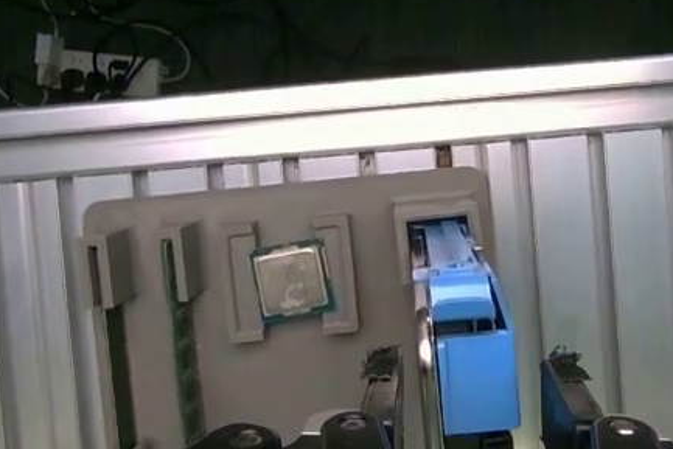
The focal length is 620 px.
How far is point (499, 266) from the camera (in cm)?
32.0
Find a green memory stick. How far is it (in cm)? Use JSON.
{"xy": [185, 370], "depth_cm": 29.7}
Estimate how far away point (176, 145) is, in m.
0.319
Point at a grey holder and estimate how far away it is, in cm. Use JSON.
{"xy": [275, 222], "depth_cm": 31.0}
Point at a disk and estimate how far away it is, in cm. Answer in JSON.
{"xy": [470, 353], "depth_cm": 16.2}
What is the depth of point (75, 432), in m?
0.318
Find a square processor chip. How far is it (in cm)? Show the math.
Location: (292, 280)
Endpoints: (257, 287), (327, 274)
Size in the image = √((327 − 257)² + (287 − 274)²) = 71 px
True size ≈ 3.5 cm
Depth = focal length × true size / size in the image = 620 × 3.5 / 71 = 30.6 cm
